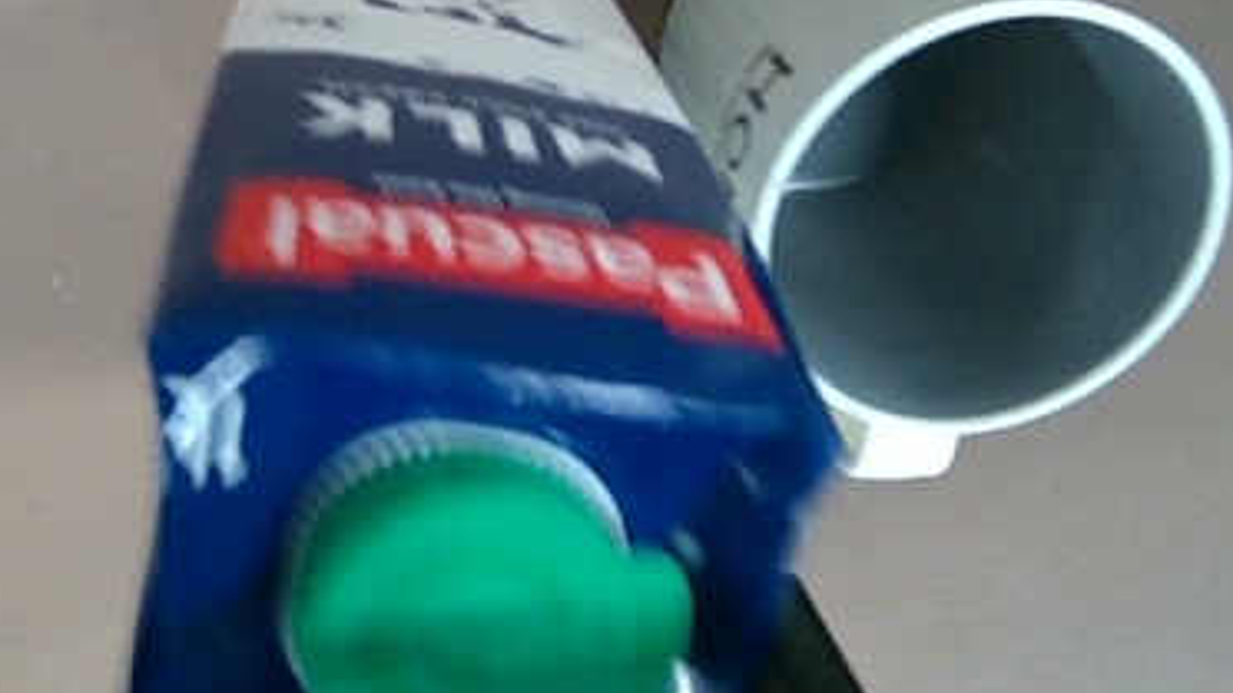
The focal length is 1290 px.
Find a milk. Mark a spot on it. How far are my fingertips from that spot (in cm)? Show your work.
Where the fingertips would meet: at (354, 649), depth ≈ 16.4 cm
Milk: at (459, 353), depth ≈ 11.8 cm
Forward = object depth − fingertip depth = 11.8 − 16.4 = -4.6 cm
Right of the fingertips ≈ 1.3 cm
Down from the fingertips ≈ -4.5 cm
Distance = √(forward² + right² + down²) = √((-4.6)² + 1.3² + (-4.5)²) = 6.6 cm
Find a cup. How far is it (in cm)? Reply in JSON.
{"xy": [992, 180], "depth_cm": 28.6}
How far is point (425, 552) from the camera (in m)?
0.114
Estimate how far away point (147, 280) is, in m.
0.325
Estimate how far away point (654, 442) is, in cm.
11.9
